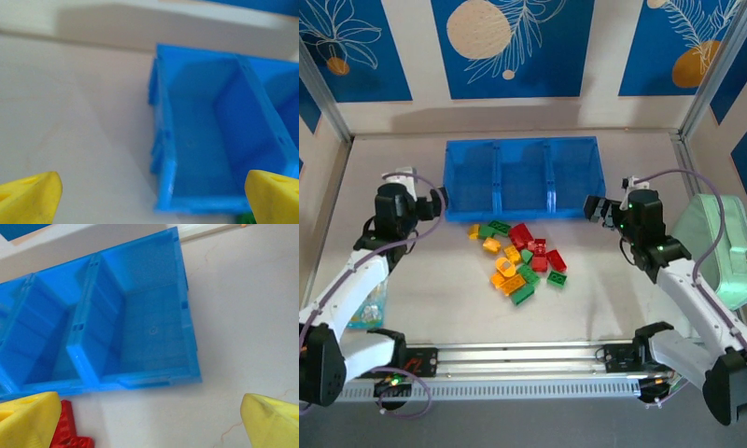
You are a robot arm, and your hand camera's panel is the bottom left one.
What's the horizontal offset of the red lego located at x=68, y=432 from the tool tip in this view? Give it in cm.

Left 12.6 centimetres.

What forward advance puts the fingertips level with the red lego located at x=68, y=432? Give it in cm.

11.3 centimetres.

